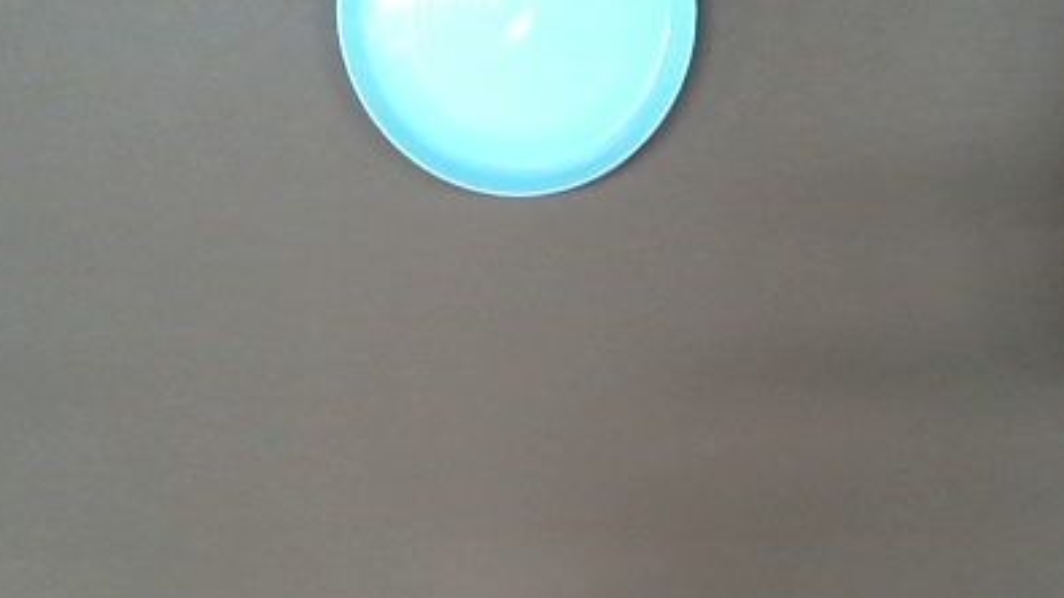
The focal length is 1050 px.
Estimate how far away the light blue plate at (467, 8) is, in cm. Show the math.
Physical size ≈ 18.5 cm
Endpoints: (338, 8), (696, 8)
Size in the image = 696 − 338 = 358 px
Depth = focal length × physical size / size in the image = 1050 × 18.5 / 358 = 54.3 cm
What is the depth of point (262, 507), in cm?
63.0
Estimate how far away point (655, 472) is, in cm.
61.6
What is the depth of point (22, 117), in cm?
57.4
